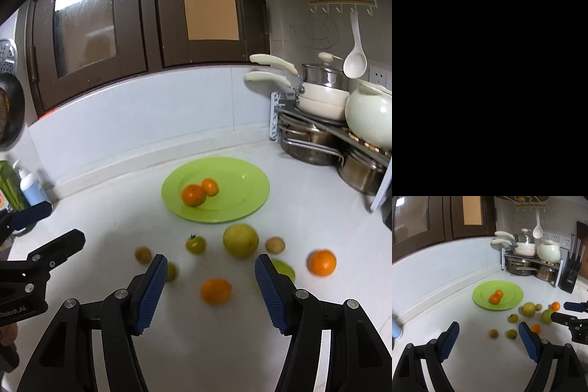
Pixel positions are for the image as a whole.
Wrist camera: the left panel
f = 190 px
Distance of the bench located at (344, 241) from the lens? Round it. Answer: ~24 centimetres
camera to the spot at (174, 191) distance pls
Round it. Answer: ~39 centimetres
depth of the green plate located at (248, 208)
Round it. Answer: ~32 centimetres
